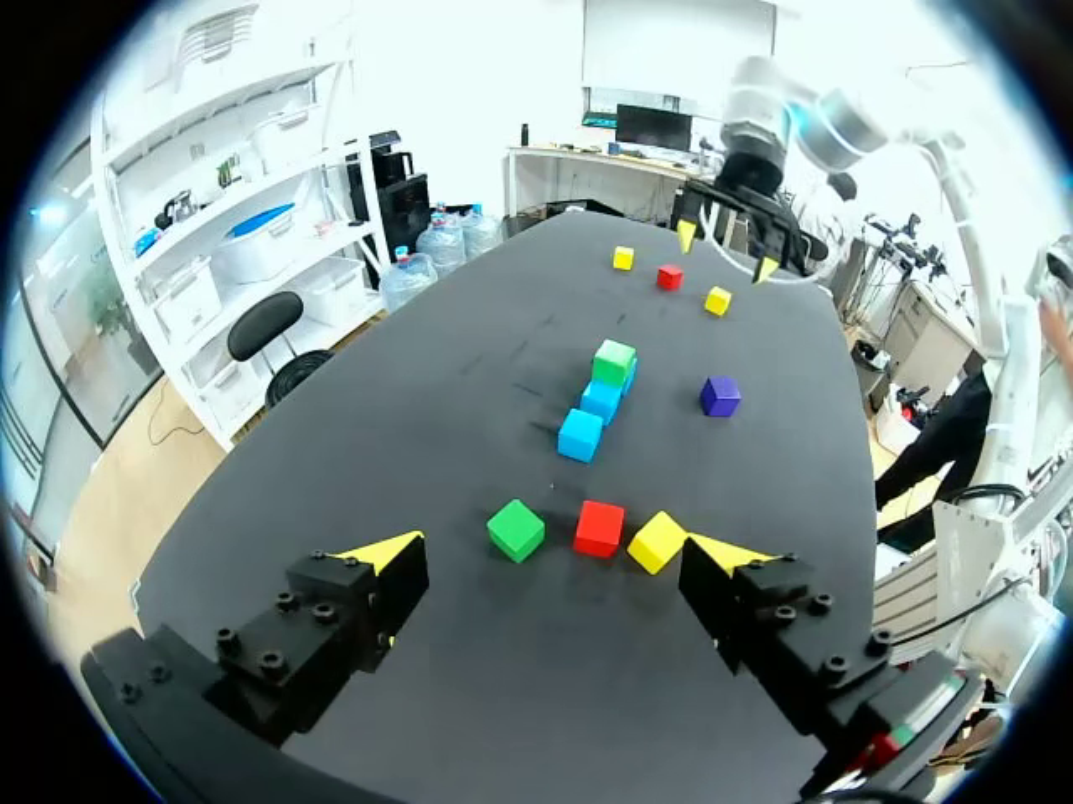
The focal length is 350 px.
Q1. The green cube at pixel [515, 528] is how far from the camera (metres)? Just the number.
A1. 0.233

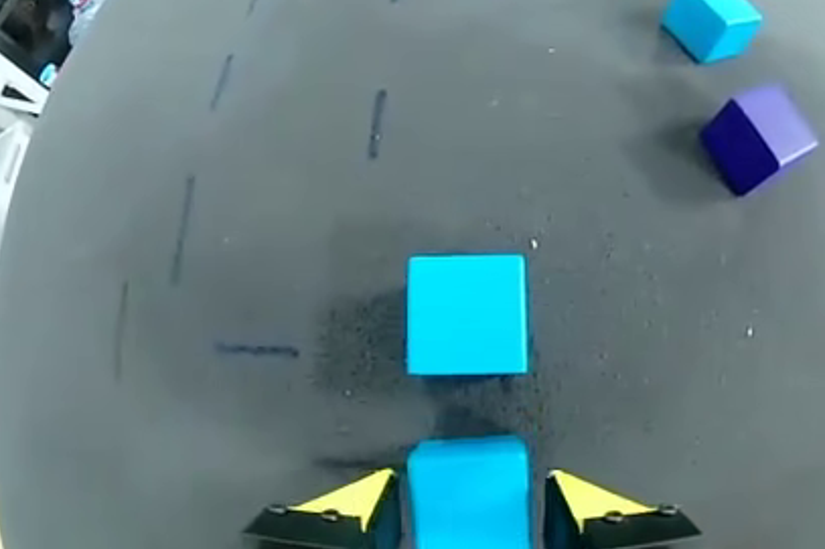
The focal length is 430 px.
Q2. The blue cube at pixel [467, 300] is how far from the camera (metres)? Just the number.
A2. 0.106

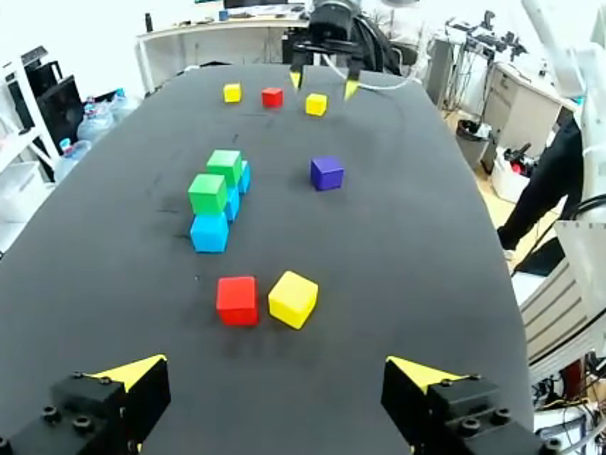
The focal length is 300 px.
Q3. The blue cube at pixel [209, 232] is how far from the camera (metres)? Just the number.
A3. 0.281

